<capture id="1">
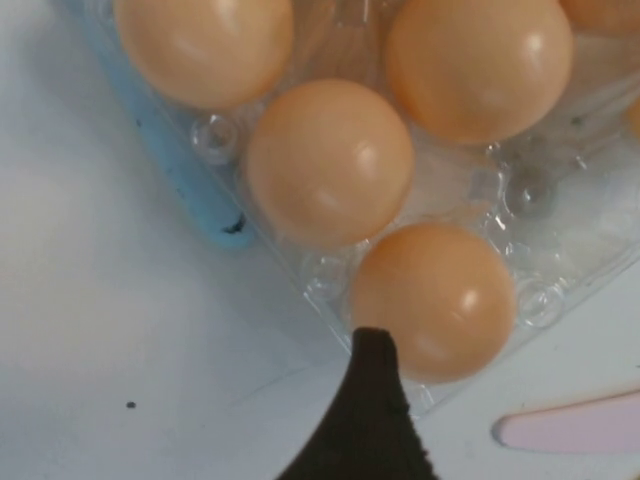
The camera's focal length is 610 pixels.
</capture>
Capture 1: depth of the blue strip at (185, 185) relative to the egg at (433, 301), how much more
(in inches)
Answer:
2.1 inches
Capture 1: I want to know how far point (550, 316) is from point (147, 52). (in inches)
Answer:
6.1 inches
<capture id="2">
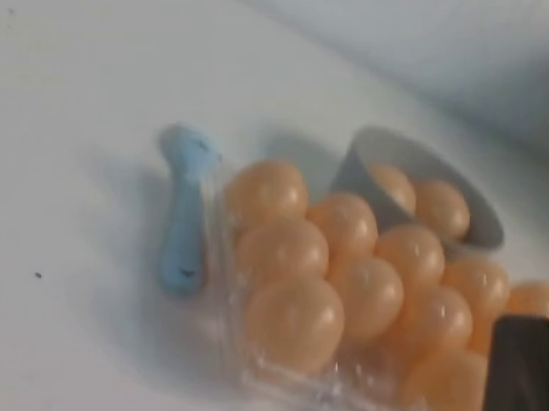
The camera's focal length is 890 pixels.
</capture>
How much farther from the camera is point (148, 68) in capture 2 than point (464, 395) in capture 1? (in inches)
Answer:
15.3 inches
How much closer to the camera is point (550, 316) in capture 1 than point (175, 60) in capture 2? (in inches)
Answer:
16.8 inches
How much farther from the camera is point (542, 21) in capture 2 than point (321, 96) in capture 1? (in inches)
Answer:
28.1 inches
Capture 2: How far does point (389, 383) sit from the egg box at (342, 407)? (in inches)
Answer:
1.2 inches
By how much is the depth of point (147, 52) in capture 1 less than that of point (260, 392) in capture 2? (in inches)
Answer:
10.2 inches
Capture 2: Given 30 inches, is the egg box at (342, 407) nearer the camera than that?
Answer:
yes
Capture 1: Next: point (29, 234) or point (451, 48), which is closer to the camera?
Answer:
point (451, 48)
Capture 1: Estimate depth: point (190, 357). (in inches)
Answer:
8.6 inches
